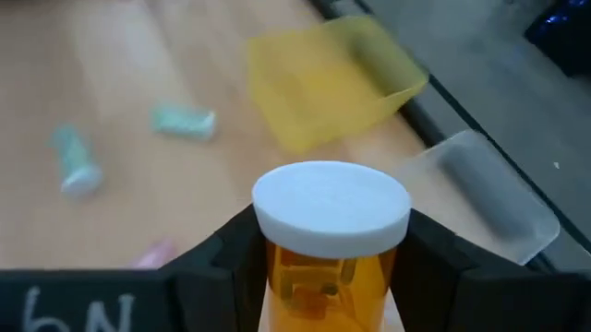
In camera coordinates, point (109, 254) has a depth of 25.4 cm.
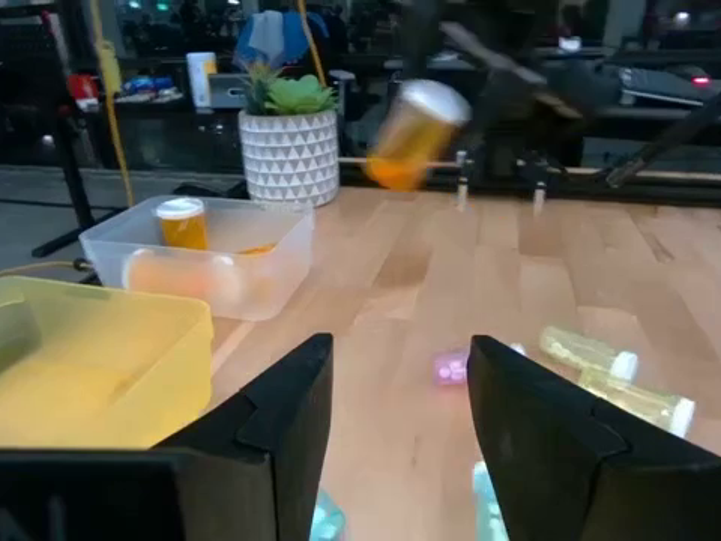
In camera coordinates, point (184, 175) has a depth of 334.4 cm.
